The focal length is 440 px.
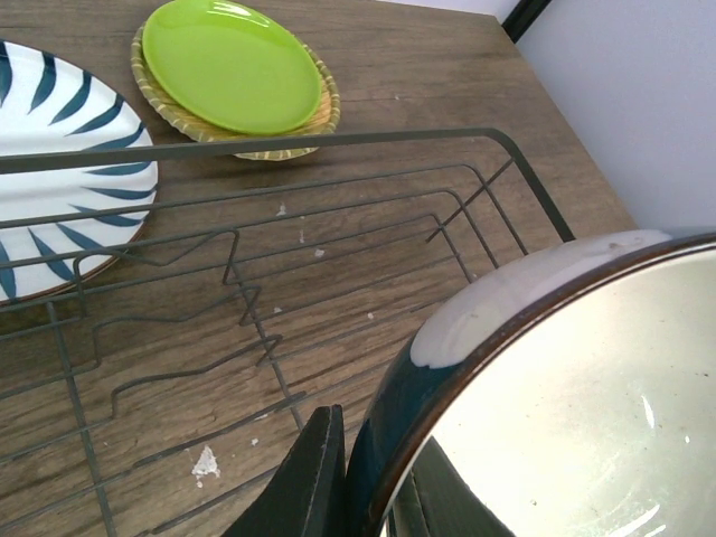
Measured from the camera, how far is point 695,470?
0.368 feet

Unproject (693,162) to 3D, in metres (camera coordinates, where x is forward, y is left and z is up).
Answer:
(0.579, -0.442, 0.146)

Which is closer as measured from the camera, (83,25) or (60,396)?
(60,396)

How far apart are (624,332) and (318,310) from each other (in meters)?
0.252

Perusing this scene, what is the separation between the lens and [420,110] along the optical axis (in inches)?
19.93

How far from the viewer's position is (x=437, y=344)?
7.9 cm

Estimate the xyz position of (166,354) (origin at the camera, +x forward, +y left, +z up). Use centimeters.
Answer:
(27.8, 12.5, -5.2)

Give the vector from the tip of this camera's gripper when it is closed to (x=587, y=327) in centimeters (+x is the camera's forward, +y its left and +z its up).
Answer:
(1.0, -5.4, 2.1)

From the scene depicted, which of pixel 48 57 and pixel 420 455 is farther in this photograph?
pixel 48 57

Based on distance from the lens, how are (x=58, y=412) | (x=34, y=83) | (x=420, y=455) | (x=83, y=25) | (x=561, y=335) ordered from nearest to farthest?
(x=420, y=455)
(x=561, y=335)
(x=58, y=412)
(x=34, y=83)
(x=83, y=25)

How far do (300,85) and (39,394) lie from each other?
31.8cm

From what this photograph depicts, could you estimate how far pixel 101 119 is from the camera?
0.320 meters

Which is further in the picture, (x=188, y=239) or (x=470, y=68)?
(x=470, y=68)

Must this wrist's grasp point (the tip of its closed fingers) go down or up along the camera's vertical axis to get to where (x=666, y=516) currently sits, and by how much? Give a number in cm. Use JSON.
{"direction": "down", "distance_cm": 2.9}

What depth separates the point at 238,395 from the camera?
0.285 m

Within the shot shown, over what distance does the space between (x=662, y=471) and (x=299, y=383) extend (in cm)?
22.9

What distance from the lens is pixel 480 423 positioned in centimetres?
10.8

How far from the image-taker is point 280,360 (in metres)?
0.307

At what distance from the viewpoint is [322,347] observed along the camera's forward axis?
12.80 inches

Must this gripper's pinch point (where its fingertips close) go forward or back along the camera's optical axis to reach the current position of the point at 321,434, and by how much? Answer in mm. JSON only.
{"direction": "back", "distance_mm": 19}

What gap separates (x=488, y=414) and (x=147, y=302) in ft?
0.814

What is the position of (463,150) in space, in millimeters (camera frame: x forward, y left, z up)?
(507, -117, 141)

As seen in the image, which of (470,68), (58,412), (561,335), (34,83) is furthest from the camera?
(470,68)

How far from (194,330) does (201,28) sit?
0.274 m

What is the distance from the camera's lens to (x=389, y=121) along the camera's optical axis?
0.473m

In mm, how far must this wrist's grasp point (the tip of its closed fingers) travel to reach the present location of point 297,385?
219

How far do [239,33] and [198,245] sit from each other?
22.2 cm
